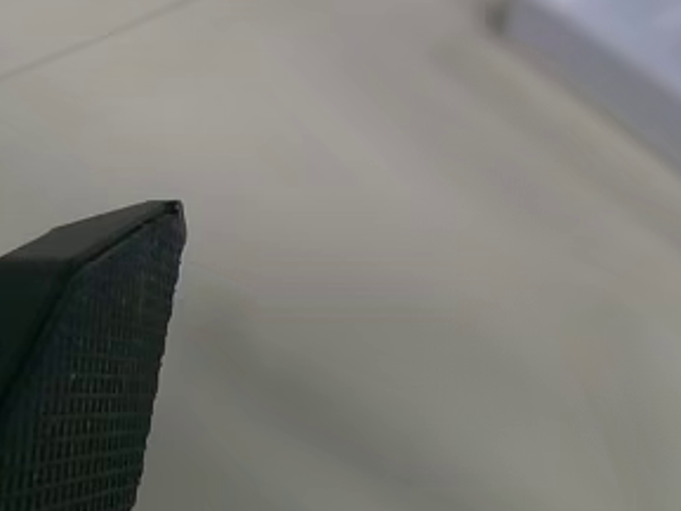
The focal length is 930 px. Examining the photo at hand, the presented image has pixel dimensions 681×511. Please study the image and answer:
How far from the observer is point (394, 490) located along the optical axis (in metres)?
0.148

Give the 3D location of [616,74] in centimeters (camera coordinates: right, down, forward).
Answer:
(7.0, -4.6, 22.7)

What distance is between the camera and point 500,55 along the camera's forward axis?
238mm

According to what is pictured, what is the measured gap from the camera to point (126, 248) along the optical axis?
86mm

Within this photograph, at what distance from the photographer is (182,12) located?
24.5 cm

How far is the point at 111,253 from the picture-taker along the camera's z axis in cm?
8.3

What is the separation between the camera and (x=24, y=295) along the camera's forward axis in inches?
2.92

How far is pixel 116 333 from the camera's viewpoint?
0.083 metres

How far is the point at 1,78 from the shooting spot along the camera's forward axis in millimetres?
228

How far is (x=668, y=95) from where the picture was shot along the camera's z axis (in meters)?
0.219

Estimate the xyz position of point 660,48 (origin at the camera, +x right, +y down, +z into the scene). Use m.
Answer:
(0.084, -0.054, 0.233)
